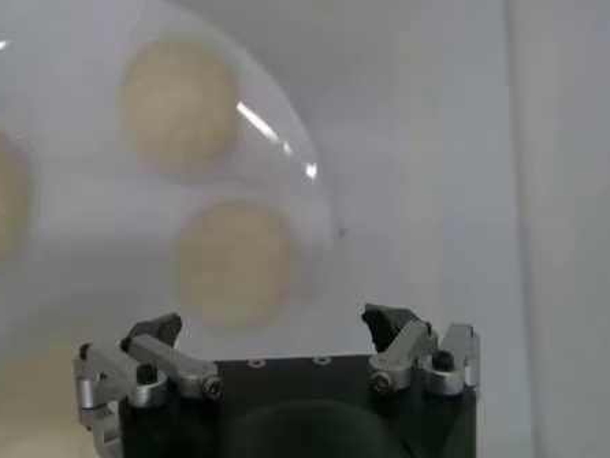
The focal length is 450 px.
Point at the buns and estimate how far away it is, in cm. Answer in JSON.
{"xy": [233, 259], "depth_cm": 32.2}
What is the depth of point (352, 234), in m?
0.372
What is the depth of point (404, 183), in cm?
40.1
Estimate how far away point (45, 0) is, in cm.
27.4
